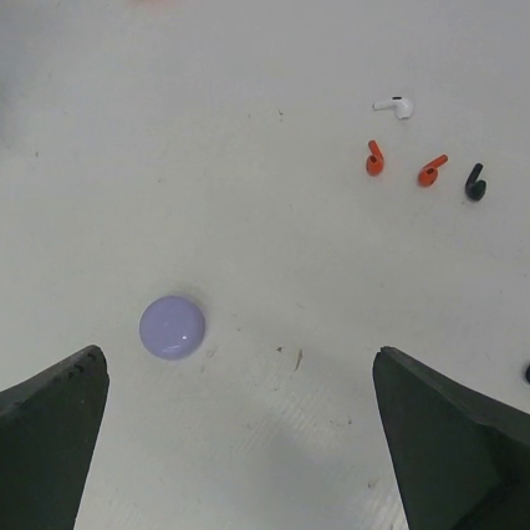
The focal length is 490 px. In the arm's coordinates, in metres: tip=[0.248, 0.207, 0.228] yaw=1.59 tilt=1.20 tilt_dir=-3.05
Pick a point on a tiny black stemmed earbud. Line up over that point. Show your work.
Tiny black stemmed earbud: at (474, 187)
Where the gripper would land: (301, 413)
Offset right in the picture ~ 0.136 m
Offset up in the picture ~ 0.162 m
Picture right, in the arm's axes = (cos(yaw), sin(yaw)) = (cos(1.59), sin(1.59)) = (-0.019, 1.000)
Picture up, in the arm's axes = (-sin(yaw), cos(yaw)) = (-1.000, -0.019)
Move = offset right * picture right + offset up * picture up = 0.136 * (-0.019, 1.000) + 0.162 * (-1.000, -0.019) = (-0.165, 0.133) m
Target = tip + move = (0.248, 0.207) + (-0.165, 0.133) = (0.083, 0.340) m
Length of the move = sqrt((-0.165)**2 + 0.133**2) = 0.212 m
Lined up before moving (within 0.02 m)? 0.212 >= 0.02, so no
